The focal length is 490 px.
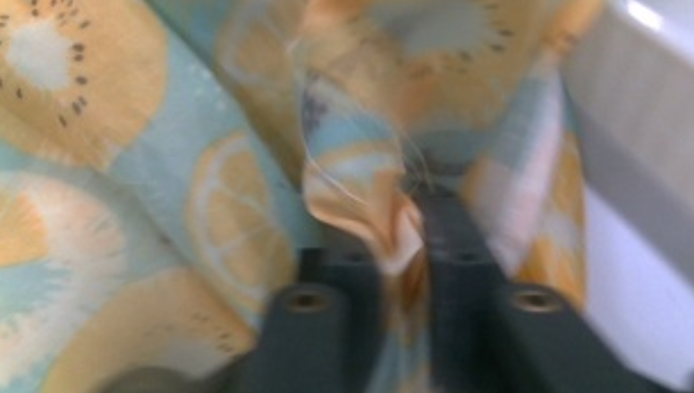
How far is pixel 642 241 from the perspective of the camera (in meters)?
0.112

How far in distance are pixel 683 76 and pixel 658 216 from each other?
0.116 feet

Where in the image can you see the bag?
(411, 67)

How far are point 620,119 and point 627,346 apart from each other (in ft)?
0.169

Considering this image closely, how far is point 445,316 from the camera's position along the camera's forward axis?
0.073m

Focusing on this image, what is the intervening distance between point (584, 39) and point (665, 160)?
0.107 ft

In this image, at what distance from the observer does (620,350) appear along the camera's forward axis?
0.102 m

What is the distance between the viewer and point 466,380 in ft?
0.241

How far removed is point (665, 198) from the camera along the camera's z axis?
11.4cm

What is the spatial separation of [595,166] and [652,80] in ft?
0.089

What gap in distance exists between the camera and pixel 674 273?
108 mm

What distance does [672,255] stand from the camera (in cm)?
10.9

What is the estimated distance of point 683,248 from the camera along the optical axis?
4.32 inches

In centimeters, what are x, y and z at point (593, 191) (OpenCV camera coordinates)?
(6.0, -0.1, 12.1)

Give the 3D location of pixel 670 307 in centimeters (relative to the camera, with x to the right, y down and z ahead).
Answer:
(6.9, 2.4, 10.4)
